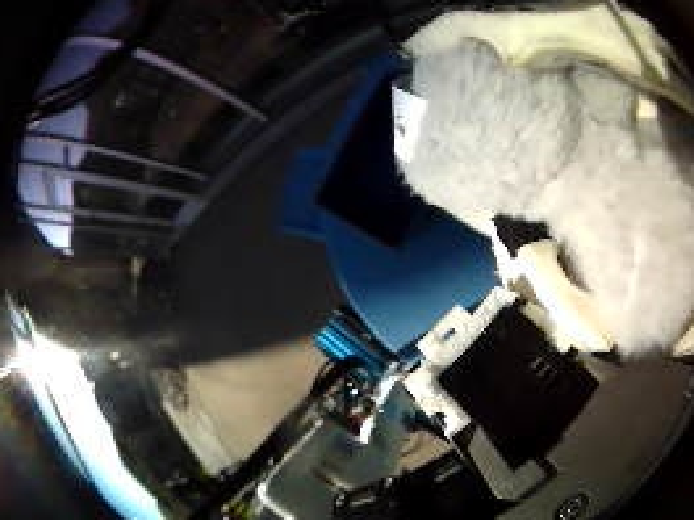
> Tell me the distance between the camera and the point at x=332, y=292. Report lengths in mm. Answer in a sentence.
It's about 1432 millimeters away.
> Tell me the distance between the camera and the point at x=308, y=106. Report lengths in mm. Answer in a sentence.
It's about 1427 millimeters away.
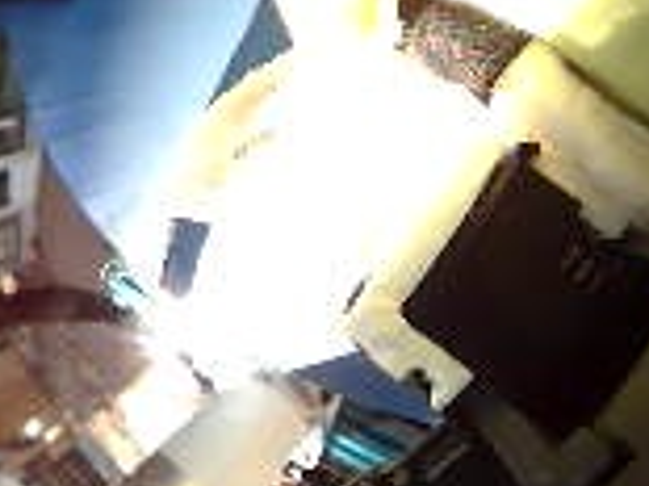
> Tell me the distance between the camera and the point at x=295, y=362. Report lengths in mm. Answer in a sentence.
It's about 206 millimeters away.
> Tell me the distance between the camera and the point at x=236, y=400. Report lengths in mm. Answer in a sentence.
It's about 253 millimeters away.
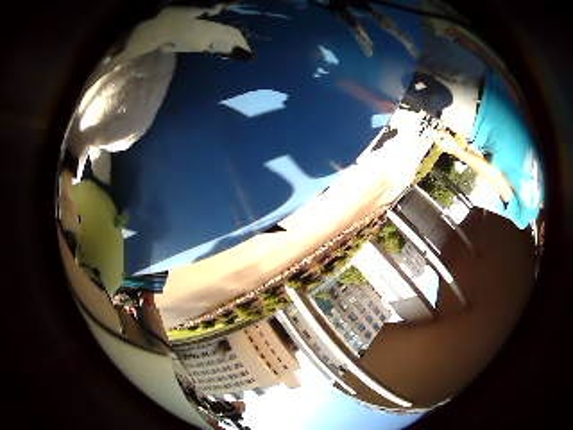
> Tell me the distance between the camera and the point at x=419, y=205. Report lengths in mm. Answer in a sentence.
It's about 6225 millimeters away.
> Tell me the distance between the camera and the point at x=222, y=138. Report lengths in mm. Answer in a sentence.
It's about 125 millimeters away.
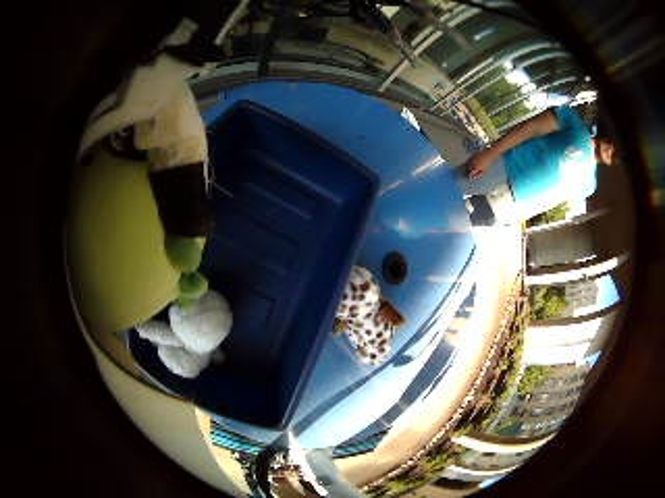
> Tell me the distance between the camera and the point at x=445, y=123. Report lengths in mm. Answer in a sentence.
It's about 2383 millimeters away.
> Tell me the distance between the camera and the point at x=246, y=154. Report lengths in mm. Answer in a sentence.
It's about 219 millimeters away.
